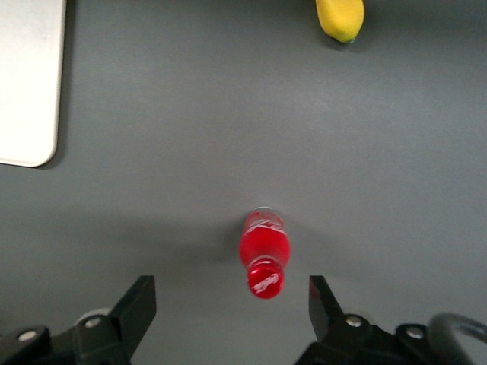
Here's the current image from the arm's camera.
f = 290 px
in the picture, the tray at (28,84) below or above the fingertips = Above
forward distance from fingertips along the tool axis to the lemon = 21.2cm
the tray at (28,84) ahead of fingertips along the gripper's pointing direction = 25.9cm
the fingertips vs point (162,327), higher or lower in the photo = Higher
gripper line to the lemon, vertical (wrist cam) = Up 21.9cm
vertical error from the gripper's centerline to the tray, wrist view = Up 15.6cm
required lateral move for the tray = Left
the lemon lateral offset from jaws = Right 11.8cm
